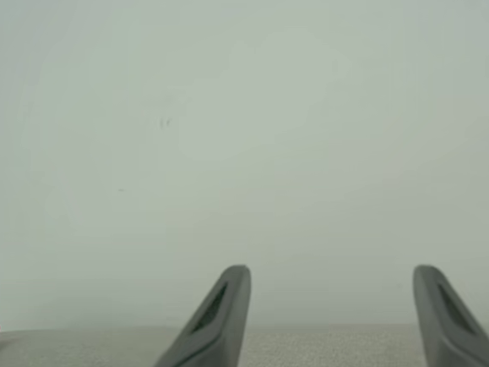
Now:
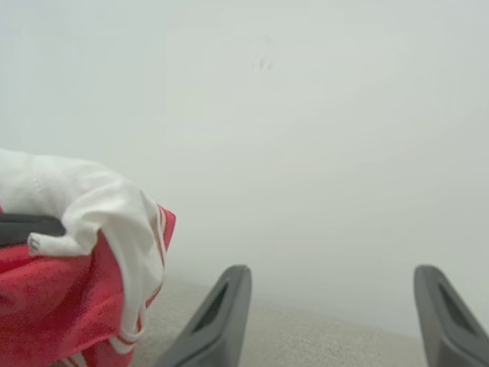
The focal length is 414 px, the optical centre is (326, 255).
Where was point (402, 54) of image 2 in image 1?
[277, 88]
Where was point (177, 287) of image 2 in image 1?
[129, 334]
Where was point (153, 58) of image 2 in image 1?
[59, 135]
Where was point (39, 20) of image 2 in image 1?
out of view
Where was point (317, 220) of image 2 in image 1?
[244, 244]
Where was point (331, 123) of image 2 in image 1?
[233, 158]
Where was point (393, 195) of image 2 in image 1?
[302, 207]
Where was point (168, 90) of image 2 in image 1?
[81, 160]
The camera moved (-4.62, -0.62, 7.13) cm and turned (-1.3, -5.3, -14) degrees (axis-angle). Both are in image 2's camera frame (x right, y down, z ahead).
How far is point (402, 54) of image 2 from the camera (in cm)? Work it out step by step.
Same point in image 1: (277, 88)
Lens distortion: small
Without the rotation = (277, 88) rotated by (1.3, 5.3, 14) degrees = (358, 75)
Parallax in x = 358 - 402 = -44 px
Pixels from centre = 358 - 326 = 32 px
Depth = (focal length * move right - pixels from centre * move ahead) / parallax = (414 * (-4.62) - 32 * 7.13) / (-44) = (-1912.68 - 228.16) / (-44) = -2140.84 / (-44) = 48.7 cm
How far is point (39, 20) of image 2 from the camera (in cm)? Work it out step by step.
Same point in image 1: out of view, so can't triangulate
Depth by eye: about 63.8 cm
